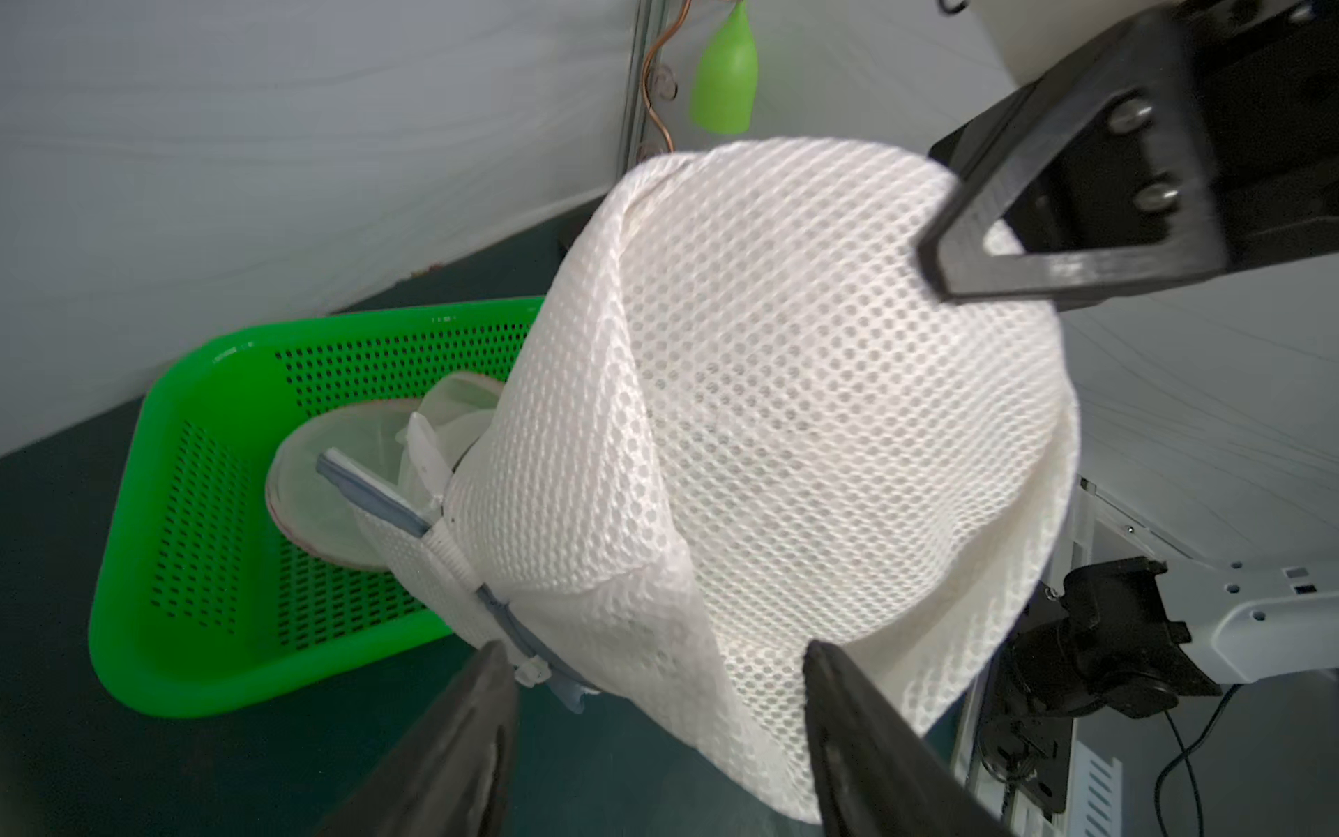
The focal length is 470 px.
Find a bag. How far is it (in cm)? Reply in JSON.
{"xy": [797, 435], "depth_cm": 10.5}
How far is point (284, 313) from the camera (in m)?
0.503
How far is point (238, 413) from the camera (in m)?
0.366
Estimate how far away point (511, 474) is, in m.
0.110
